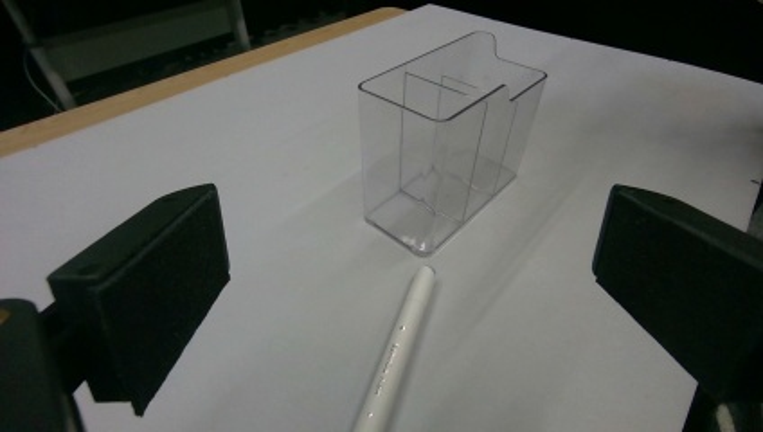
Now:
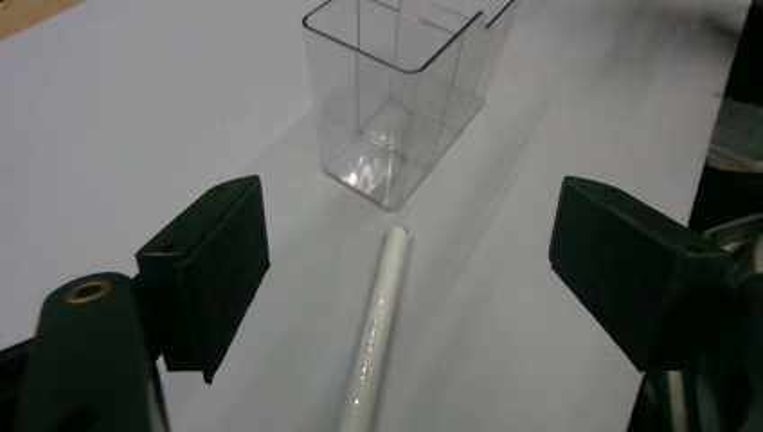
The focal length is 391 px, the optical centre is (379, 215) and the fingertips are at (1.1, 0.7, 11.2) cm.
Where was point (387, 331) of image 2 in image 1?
[407, 356]
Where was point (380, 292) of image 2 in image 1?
[404, 320]
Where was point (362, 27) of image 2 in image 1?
[407, 94]
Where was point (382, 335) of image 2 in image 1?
[402, 358]
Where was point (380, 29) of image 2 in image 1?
[422, 95]
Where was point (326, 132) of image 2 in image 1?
[370, 185]
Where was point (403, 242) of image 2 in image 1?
[431, 280]
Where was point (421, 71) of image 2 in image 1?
[448, 121]
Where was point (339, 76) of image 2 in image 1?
[387, 146]
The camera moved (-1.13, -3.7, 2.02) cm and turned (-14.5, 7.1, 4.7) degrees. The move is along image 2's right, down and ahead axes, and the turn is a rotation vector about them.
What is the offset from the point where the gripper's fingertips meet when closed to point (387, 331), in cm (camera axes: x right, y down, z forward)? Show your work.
Same point in image 1: (407, 356)
Lens distortion: small
Corrected for the turn = (407, 356) rotated by (14.5, -7.1, -4.7) degrees = (365, 251)
Shift in y = 251 - 331 = -80 px
Pixels from centre = 251 - 215 = 36 px
Depth = (focal length · move down - pixels from centre · move ahead) / shift = (391 · (-3.7) - 36 · 2.02) / (-80) = (-1446.7 - 72.72) / (-80) = -1519.42 / (-80) = 19.0 cm
Right of the camera = (x - centre x) · depth / focal length = (387 - 379) · 19.0 / 391 = 0.4 cm
Down from the camera = (y - centre y) · depth / focal length = (331 - 215) · 19.0 / 391 = 5.6 cm
Offset = (right, down, depth) - fingertips = (0.4, 5.6, 19.0) - (1.1, 0.7, 11.2) = (-0.7, 4.9, 7.8) cm
Between the fingers? no
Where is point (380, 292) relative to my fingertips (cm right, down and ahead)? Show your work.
Same point in image 1: (404, 320)
Lens distortion: small
Corrected for the turn = (404, 320) rotated by (14.5, -7.1, -4.7) degrees = (359, 218)
Shift in y = 218 - 292 = -74 px
Pixels from centre = 218 - 215 = 3 px
Depth = (focal length · move down - pixels from centre · move ahead) / shift = (391 · (-3.7) - 3 · 2.02) / (-74) = (-1446.7 - 6.06) / (-74) = -1452.76 / (-74) = 19.6 cm
Right of the camera = (x - centre x) · depth / focal length = (380 - 379) · 19.6 / 391 = 0.1 cm
Down from the camera = (y - centre y) · depth / focal length = (292 - 215) · 19.6 / 391 = 3.9 cm
Offset = (right, down, depth) - fingertips = (0.1, 3.9, 19.6) - (1.1, 0.7, 11.2) = (-1.0, 3.2, 8.4) cm
Between the fingers? no
